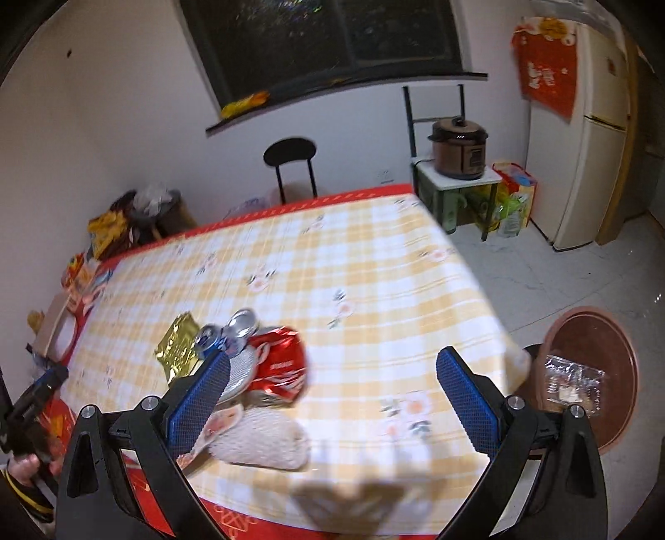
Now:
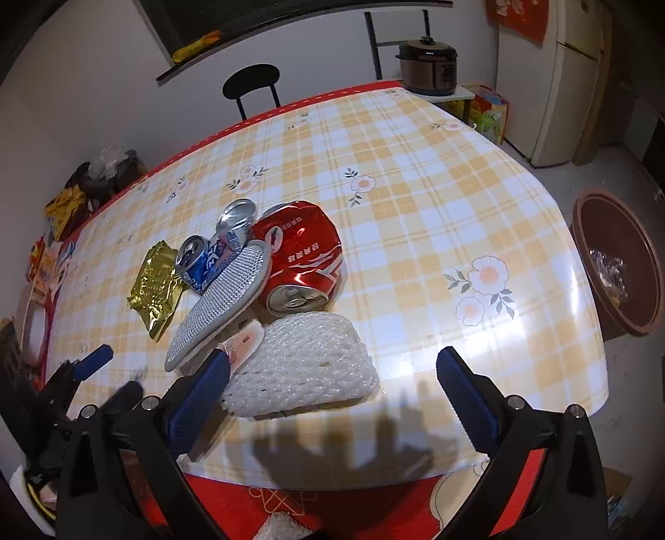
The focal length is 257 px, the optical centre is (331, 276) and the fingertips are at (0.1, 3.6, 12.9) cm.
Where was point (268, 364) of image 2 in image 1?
[240, 435]
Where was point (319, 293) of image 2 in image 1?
[283, 399]
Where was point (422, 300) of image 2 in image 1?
[358, 415]
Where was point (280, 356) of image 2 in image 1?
[247, 433]
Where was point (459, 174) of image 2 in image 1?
[425, 311]
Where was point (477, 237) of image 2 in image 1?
[417, 374]
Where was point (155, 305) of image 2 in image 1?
[175, 365]
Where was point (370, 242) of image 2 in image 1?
[334, 362]
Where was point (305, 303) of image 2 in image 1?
[275, 400]
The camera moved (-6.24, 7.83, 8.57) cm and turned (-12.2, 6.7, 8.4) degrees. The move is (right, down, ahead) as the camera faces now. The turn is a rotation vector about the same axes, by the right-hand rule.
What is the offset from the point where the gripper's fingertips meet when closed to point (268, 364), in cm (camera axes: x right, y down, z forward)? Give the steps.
Same point in image 1: (240, 435)
Lens distortion: too large to triangulate
Depth ≈ 16.3 cm
Right of the camera ≈ -4.3 cm
Down from the camera ≈ 6.0 cm
Offset = (right, down, depth) - fingertips = (-4.3, 6.0, 16.3) - (0.1, 3.6, 12.9) = (-4.4, 2.4, 3.4) cm
If I closed now, would that point be between the fingertips? no
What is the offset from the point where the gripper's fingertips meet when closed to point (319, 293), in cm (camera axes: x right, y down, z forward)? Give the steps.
Same point in image 1: (283, 399)
Lens distortion: too large to triangulate
Depth ≈ 20.3 cm
Right of the camera = (x - centre x) · depth / focal length = (319 - 331) · 20.3 / 257 = -0.9 cm
Down from the camera = (y - centre y) · depth / focal length = (293 - 276) · 20.3 / 257 = 1.3 cm
Offset = (right, down, depth) - fingertips = (-0.9, 1.3, 20.3) - (0.1, 3.6, 12.9) = (-1.0, -2.3, 7.4) cm
If I closed now, would that point be between the fingertips? no
